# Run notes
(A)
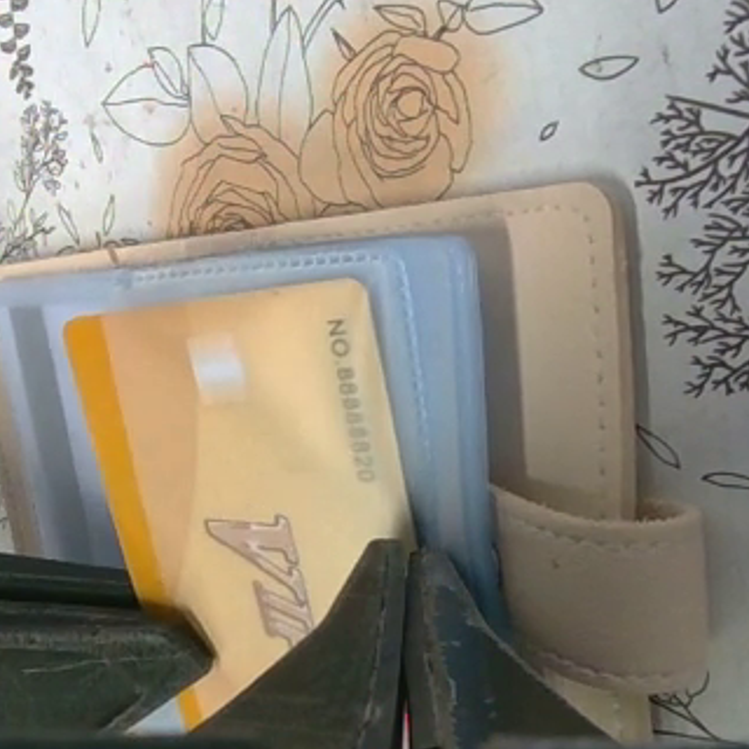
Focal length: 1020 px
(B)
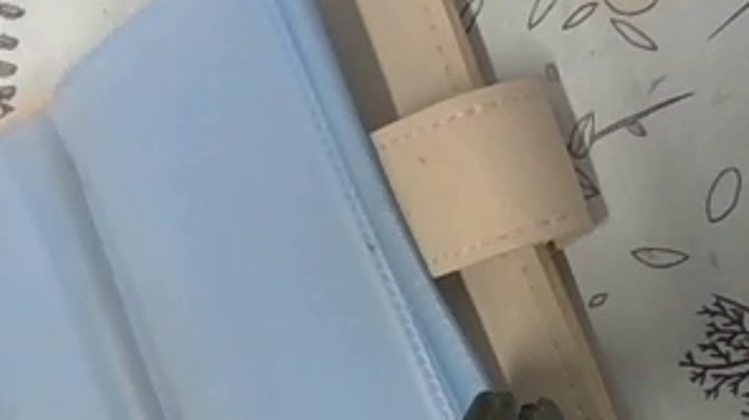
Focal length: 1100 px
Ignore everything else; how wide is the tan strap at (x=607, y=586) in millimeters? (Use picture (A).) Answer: 27 mm
